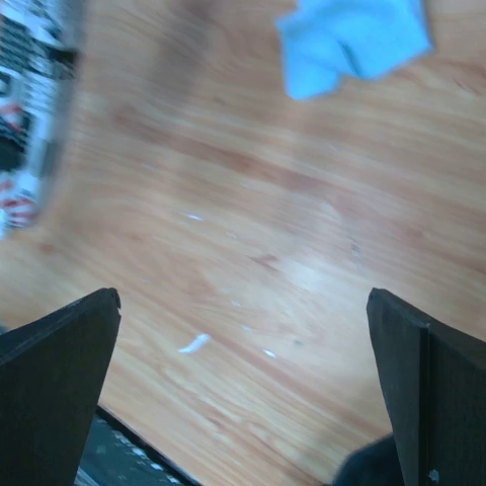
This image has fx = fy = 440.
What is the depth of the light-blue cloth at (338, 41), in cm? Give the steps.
True size ≈ 9.9 cm
Endpoints: (283, 53), (425, 23)
Size in pixels = √((425 - 283)² + (53 - 23)²) = 145 px
Depth = focal length · true size / size in pixels = 440 · 9.9 / 145 = 30.0 cm
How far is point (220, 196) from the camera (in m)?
0.350
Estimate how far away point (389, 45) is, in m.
0.276
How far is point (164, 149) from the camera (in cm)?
37.6
